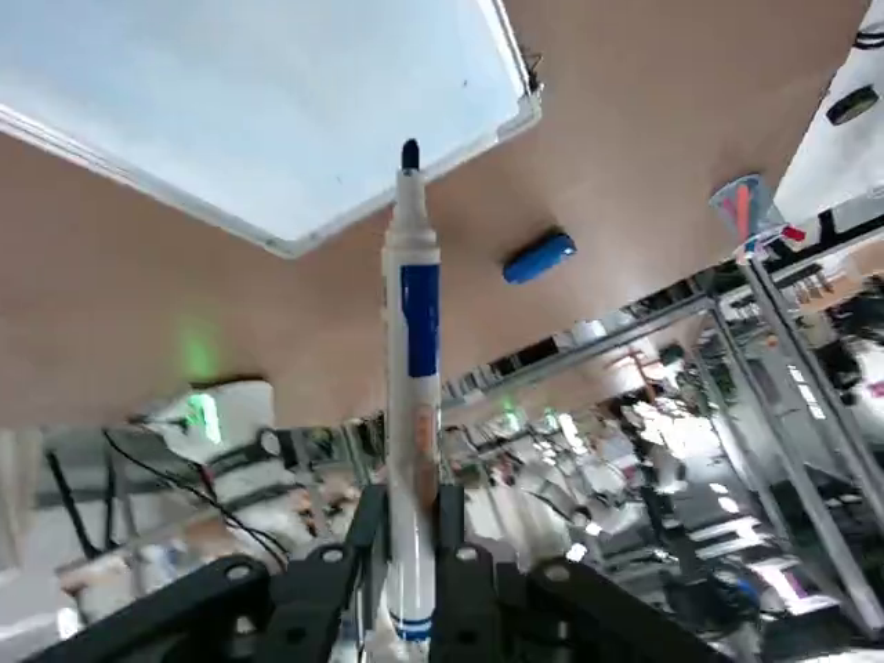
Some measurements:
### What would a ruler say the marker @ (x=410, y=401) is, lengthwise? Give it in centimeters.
12.8 centimeters

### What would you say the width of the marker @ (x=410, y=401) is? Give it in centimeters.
1.3 centimeters

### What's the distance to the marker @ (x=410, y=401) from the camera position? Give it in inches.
5.2 inches

